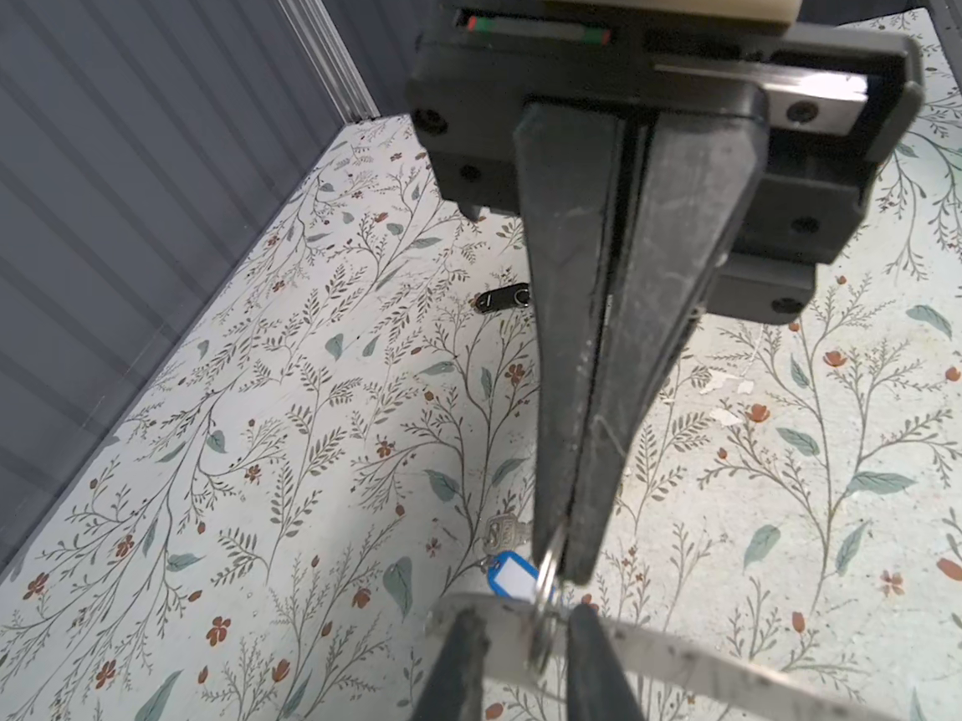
Sliding a ruler held flat across the picture from its bottom edge upward, which of the black tag at (501, 297) or the blue tag at (509, 577) does the ruler reach first?
1: the black tag 2: the blue tag
2
Suppose the photo is turned upside down. Does the blue tag at (509, 577) end up nearer the top than the black tag at (501, 297)?
1: yes 2: no
1
